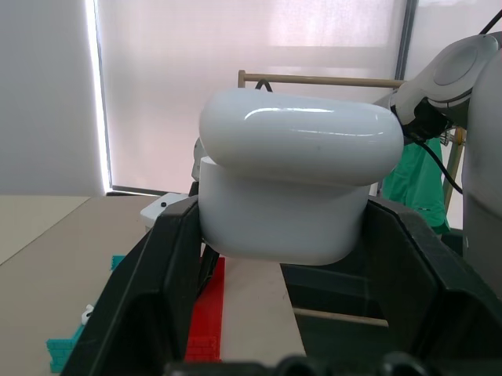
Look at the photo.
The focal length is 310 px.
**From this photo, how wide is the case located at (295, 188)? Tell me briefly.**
The estimated width of the case located at (295, 188) is 1.9 inches.

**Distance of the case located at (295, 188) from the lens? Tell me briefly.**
In this image, the depth of the case located at (295, 188) is roughly 3.4 inches.

